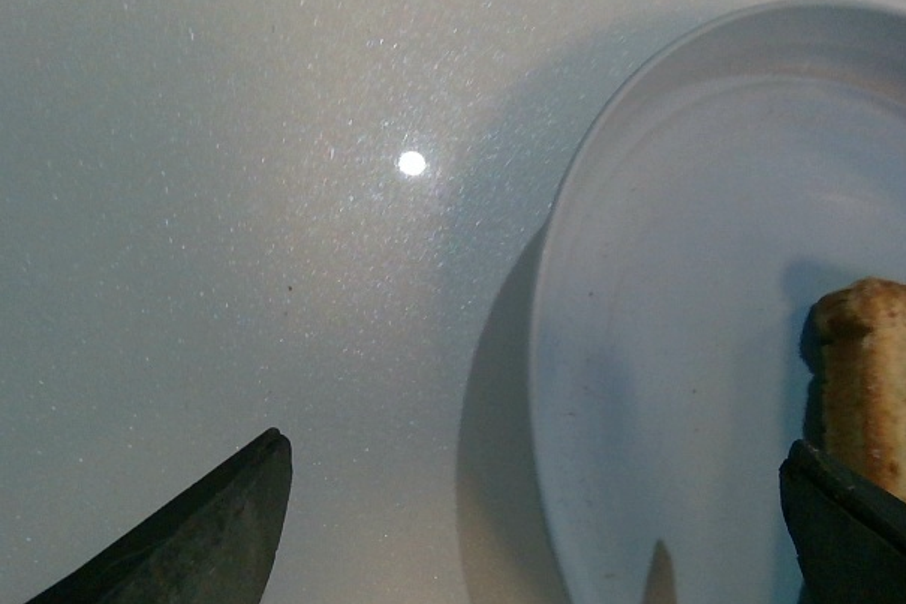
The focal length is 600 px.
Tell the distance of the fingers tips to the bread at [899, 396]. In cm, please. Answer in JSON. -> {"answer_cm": 9.0}
